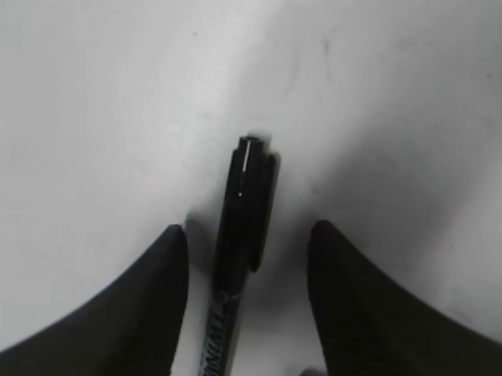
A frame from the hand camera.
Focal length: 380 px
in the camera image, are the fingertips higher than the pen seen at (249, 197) No.
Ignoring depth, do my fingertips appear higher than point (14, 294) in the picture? Yes.
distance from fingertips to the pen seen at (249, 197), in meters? My estimate: 0.026 m.
